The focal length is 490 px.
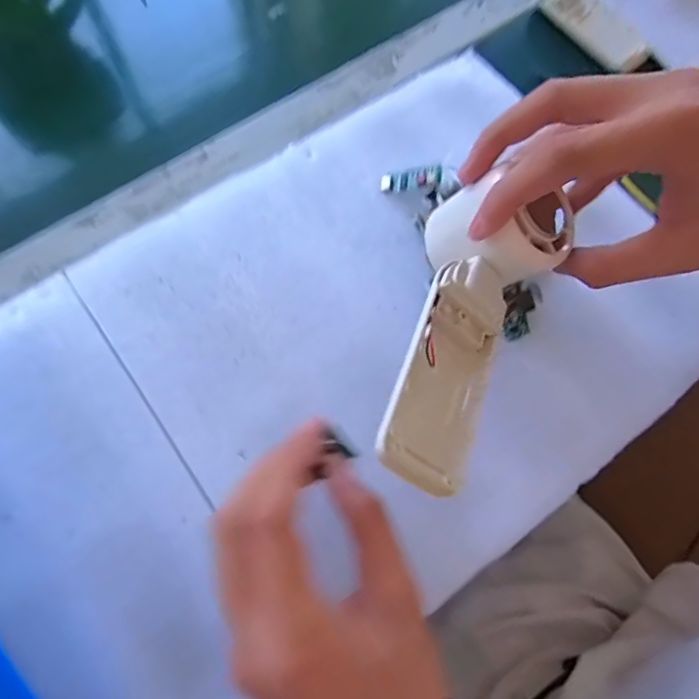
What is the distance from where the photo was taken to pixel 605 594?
1.235ft

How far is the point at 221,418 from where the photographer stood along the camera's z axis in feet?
0.880

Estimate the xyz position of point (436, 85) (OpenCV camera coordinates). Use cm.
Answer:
(6.4, -19.3, 36.1)

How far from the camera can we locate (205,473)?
26.0 cm

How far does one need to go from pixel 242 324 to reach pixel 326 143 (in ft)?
0.471

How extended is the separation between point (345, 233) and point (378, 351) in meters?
0.082

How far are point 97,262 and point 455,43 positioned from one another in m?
0.332

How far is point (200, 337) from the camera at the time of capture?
0.929 ft

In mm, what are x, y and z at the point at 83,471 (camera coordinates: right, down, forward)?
(-140, 64, 261)

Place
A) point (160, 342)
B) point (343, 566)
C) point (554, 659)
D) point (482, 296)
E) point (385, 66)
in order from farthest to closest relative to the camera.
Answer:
point (385, 66)
point (554, 659)
point (160, 342)
point (482, 296)
point (343, 566)

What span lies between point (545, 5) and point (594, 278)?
32.4cm

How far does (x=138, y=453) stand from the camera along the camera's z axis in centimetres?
26.3

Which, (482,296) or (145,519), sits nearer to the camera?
(482,296)

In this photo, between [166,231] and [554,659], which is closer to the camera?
[166,231]

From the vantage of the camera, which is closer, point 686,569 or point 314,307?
point 314,307

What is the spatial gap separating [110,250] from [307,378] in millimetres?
143

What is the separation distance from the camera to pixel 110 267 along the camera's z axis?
0.959 feet

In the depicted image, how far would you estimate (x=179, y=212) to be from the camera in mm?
310

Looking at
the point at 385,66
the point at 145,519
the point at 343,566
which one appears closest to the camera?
the point at 343,566

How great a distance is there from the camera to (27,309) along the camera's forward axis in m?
0.284

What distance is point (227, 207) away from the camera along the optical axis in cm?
31.2

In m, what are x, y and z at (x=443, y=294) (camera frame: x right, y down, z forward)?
(0.043, -0.025, 0.228)

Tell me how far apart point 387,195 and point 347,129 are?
63 millimetres
